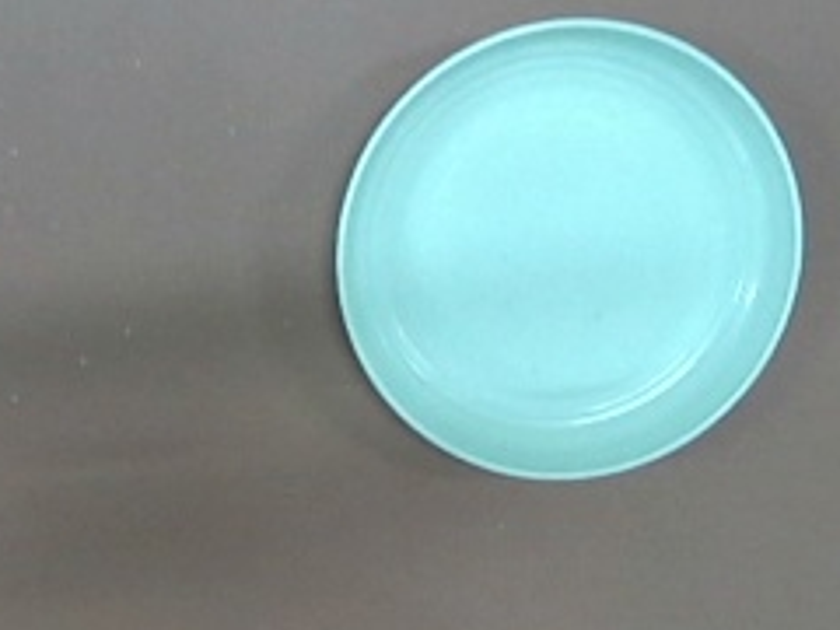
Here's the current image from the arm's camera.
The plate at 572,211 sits 58.9 centimetres from the camera.
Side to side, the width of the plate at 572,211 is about 19.9 centimetres.
